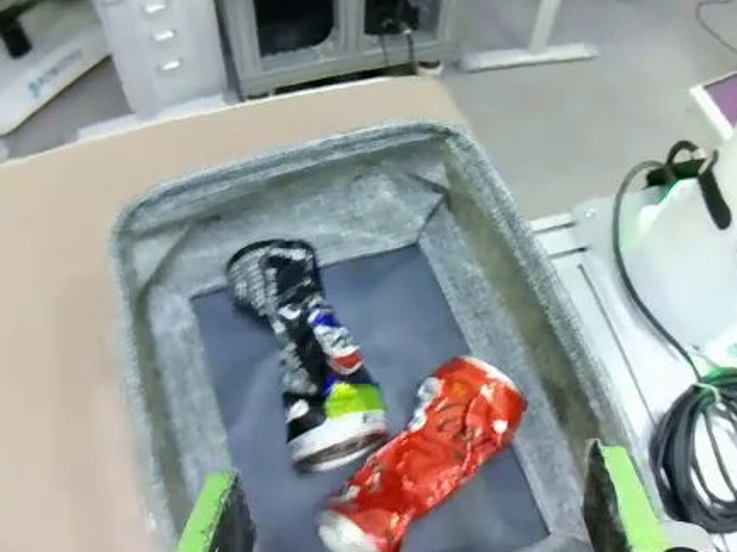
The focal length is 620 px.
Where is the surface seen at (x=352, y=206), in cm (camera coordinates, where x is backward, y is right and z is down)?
(-38.9, -1.0, -4.4)

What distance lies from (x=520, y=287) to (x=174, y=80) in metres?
1.39

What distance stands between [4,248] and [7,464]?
0.526ft

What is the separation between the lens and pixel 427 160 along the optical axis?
38.6 centimetres

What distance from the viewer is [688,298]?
50.1cm

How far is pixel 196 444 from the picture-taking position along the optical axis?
12.88 inches

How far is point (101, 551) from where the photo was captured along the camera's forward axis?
0.30 m

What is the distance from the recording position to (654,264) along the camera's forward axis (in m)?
0.53

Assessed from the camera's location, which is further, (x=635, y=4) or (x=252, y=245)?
(x=635, y=4)

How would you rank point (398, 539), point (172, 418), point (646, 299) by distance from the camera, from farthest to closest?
point (646, 299), point (172, 418), point (398, 539)

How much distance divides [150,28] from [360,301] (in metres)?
1.26

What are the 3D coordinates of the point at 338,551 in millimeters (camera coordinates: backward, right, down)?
(-277, -13, 132)

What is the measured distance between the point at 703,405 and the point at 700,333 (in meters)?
0.07

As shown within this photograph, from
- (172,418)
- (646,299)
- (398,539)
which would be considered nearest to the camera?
(398,539)

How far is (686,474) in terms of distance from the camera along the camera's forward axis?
1.531 feet

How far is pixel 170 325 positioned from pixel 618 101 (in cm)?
164.5

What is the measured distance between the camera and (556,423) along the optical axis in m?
0.34

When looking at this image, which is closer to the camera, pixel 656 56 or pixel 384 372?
pixel 384 372

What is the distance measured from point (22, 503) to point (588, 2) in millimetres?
2159

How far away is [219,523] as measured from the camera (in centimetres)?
11.4

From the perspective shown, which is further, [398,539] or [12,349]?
[12,349]

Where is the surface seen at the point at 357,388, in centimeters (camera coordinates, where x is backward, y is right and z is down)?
(-30.1, -0.5, 5.5)

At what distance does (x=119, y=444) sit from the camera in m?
0.33
